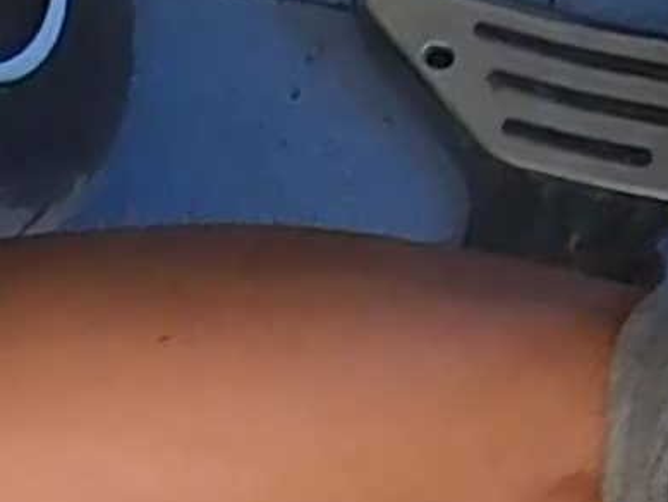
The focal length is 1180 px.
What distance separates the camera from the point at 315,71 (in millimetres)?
754

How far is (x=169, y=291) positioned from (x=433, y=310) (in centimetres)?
5.1

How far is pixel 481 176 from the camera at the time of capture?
705 millimetres

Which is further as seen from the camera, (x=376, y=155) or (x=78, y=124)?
(x=376, y=155)

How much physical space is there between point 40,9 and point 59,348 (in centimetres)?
47.6

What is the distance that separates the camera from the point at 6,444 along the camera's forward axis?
224mm

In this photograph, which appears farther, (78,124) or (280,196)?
(280,196)

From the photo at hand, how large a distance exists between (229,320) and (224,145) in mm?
535

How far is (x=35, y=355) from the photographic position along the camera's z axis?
226 millimetres

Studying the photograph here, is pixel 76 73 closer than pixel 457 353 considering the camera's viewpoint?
No

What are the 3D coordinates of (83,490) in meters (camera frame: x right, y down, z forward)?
(-0.045, 0.044, 0.225)

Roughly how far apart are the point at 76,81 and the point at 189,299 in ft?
1.478

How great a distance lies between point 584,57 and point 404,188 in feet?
0.459

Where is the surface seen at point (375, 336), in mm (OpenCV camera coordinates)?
(8, 16, 226)

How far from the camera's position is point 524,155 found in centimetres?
70.9

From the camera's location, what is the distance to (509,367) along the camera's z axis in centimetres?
22.2

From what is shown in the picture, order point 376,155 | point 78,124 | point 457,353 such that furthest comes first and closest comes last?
point 376,155 > point 78,124 > point 457,353

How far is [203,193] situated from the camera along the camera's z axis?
0.740 m

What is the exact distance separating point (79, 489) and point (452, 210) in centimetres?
49.5

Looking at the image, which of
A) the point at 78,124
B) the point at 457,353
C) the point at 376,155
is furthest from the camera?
the point at 376,155

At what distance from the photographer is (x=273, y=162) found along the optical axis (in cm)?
74.1

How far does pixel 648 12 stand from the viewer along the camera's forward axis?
0.740 meters

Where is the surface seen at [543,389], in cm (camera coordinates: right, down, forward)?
(3.9, 2.6, 22.1)
